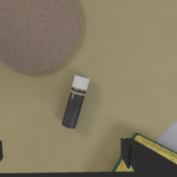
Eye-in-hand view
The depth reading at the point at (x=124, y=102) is 18 cm.
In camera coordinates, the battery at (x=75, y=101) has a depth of 17 cm.
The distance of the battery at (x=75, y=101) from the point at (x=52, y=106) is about 3 cm.
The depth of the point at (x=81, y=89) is 17 cm.
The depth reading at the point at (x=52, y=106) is 18 cm.
